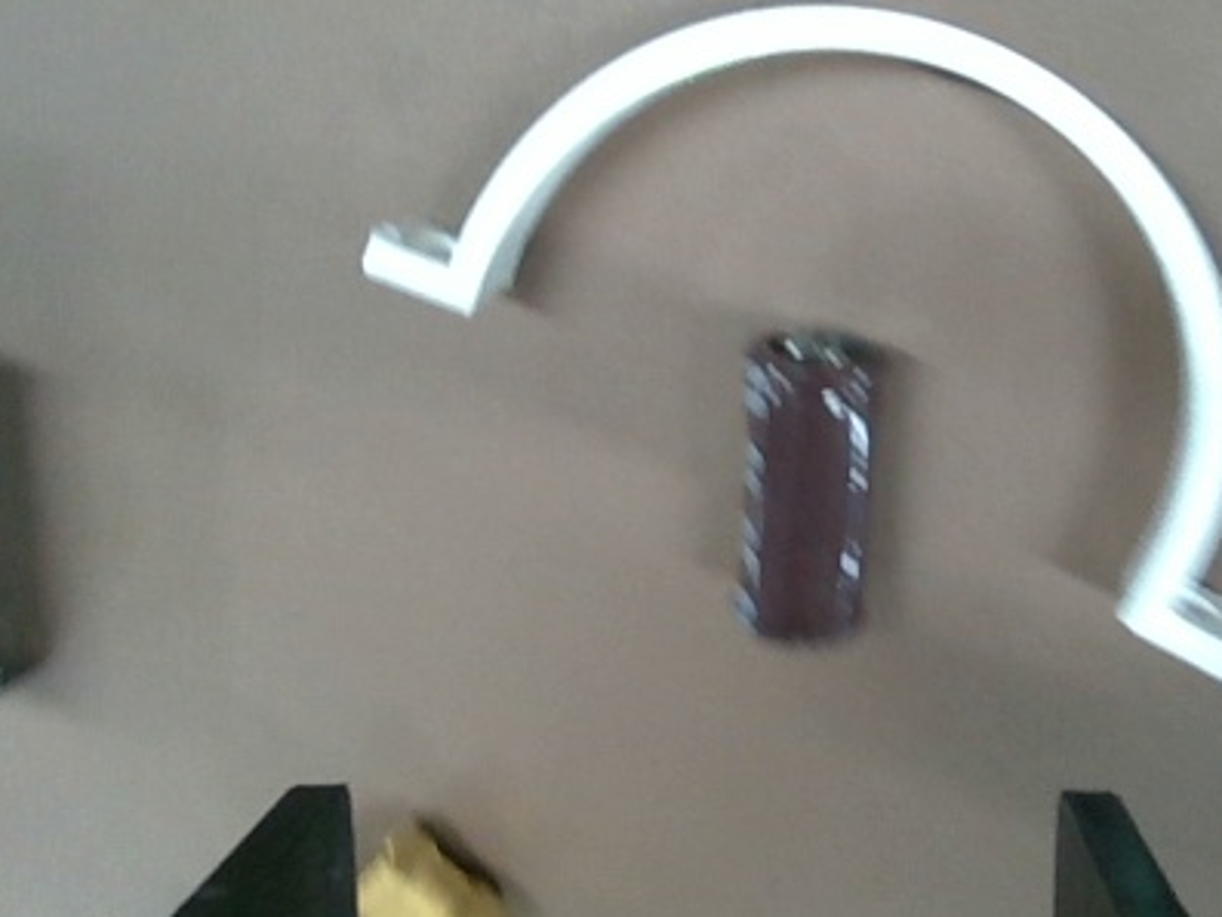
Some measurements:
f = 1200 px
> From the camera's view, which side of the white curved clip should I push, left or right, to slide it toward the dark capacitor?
right
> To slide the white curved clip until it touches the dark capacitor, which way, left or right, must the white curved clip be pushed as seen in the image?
left
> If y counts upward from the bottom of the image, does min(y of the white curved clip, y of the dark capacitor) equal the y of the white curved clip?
no
